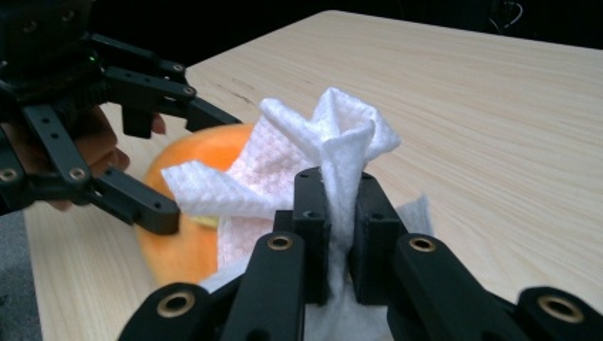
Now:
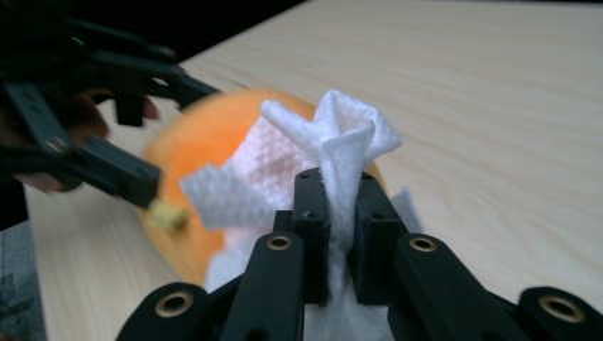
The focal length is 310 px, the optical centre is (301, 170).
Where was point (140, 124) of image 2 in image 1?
[148, 136]
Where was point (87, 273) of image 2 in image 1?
[85, 280]
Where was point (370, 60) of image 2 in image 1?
[368, 81]
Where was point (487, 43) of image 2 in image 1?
[478, 73]
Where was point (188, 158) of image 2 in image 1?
hidden
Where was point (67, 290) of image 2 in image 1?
[64, 297]
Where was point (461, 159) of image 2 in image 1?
[451, 187]
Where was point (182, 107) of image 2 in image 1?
[194, 129]
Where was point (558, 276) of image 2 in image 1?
hidden
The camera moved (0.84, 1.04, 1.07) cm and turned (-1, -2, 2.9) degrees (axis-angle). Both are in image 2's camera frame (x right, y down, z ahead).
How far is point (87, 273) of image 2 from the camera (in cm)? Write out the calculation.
Same point in image 1: (85, 280)
Lens distortion: small
With the camera's turn undone = (85, 280) rotated by (1, 2, -2.9) degrees = (107, 282)
Parallax in x = 107 − 87 = 20 px
Pixels from centre = 107 − 301 = -194 px
Depth = (focal length × move right − pixels from centre × move ahead) / parallax = (310 × 0.84 − (-194) × 1.07) / 20 = (260.4 − (-207.58)) / 20 = 467.98 / 20 = 23.4 cm
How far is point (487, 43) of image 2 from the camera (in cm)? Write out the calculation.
Same point in image 1: (478, 73)
Lens distortion: small
With the camera's turn undone = (478, 73) rotated by (1, 2, -2.9) degrees = (488, 56)
Parallax in y = 56 − 43 = 13 px
Pixels from centre = 56 − 170 = -114 px
Depth = (focal length × move down − pixels from centre × move ahead) / parallax = (310 × 1.04 − (-114) × 1.07) / 13 = (322.4 − (-121.98)) / 13 = 444.38 / 13 = 34.2 cm
